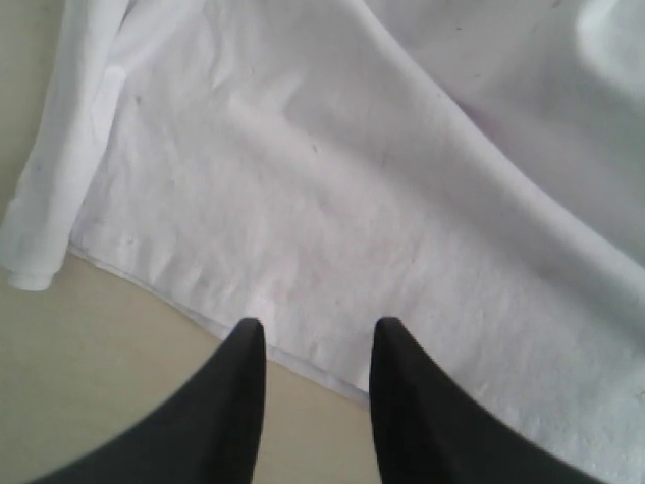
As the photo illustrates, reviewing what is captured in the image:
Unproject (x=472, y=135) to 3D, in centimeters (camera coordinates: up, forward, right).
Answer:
(4.5, 21.1, 6.3)

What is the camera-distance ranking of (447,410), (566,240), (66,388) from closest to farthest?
(447,410)
(566,240)
(66,388)

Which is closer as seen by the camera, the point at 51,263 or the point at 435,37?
the point at 435,37

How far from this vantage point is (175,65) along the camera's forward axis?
0.943 ft

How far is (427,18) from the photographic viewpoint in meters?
0.226

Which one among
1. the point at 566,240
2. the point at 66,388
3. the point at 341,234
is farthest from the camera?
the point at 66,388

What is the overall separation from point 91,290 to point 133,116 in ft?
0.341

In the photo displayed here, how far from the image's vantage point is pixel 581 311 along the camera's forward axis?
187 millimetres

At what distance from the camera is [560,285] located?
0.625 ft

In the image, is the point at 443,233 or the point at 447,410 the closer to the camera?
the point at 447,410

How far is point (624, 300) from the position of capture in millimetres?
181

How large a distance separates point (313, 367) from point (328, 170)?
92 millimetres

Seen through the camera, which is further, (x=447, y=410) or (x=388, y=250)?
(x=388, y=250)

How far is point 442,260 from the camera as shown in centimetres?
21.1

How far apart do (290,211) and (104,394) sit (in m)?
0.147

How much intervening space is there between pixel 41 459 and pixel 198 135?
20.6 cm

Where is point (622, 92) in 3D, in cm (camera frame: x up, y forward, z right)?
(5.6, 18.9, 11.3)

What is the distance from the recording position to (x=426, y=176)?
218 mm

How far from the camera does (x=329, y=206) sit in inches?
9.32

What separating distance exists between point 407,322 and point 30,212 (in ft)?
0.824

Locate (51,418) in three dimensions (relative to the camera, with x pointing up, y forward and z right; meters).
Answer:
(-0.101, 0.295, -0.156)

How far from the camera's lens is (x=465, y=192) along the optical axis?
21.0 centimetres

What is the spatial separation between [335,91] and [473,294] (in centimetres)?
11.5
